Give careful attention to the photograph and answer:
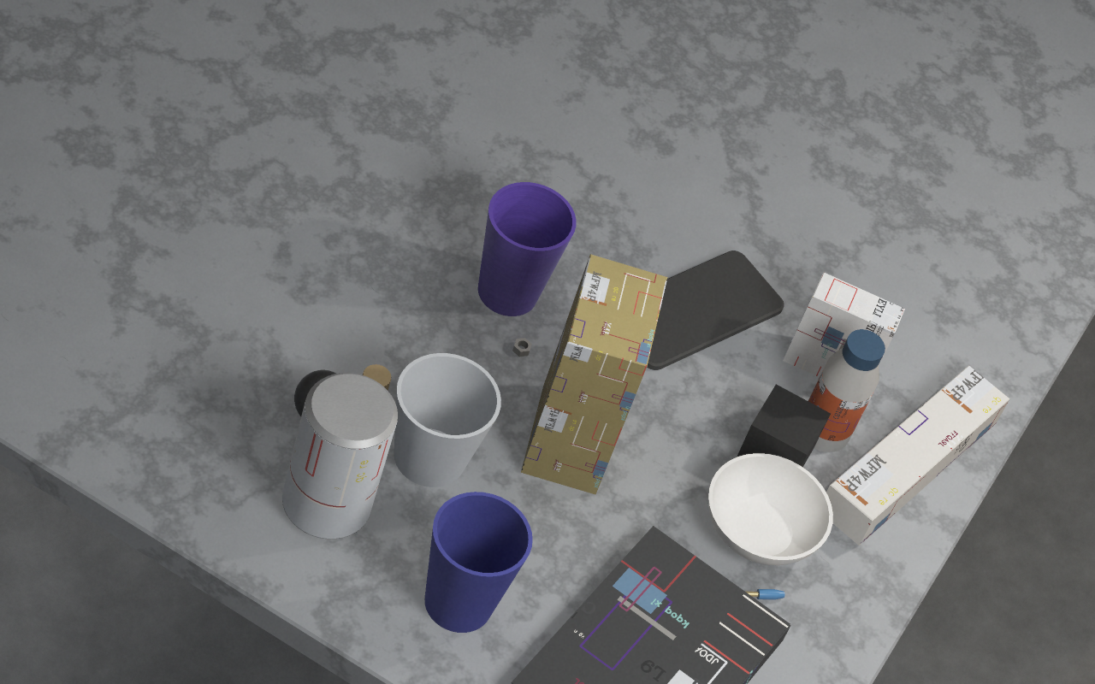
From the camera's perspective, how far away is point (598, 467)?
209.8 centimetres

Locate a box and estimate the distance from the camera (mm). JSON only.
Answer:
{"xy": [914, 454], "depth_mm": 2170}

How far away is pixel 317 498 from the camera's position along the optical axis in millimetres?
2007

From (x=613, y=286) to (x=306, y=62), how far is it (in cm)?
43.1

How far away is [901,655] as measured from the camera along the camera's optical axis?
3040 millimetres

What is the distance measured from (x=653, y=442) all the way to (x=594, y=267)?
18.5 centimetres

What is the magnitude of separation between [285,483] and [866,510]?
17.31 inches

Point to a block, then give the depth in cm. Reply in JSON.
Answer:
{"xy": [785, 427], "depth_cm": 214.2}

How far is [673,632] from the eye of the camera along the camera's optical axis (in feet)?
6.678

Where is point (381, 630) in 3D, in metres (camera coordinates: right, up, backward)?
(-0.119, -0.206, -2.009)

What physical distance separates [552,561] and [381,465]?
0.164 m

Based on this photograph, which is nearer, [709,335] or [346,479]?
[346,479]

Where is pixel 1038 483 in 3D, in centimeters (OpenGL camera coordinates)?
(56.5, -16.3, -323.1)

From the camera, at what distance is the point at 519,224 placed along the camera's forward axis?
220.4 cm

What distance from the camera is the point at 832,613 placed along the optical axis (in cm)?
210.4

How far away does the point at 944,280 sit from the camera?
92.07 inches

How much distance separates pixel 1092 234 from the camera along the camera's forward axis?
2409 millimetres

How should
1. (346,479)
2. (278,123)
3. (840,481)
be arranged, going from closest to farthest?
(346,479)
(840,481)
(278,123)

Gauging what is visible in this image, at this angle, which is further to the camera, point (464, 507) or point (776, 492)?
point (776, 492)
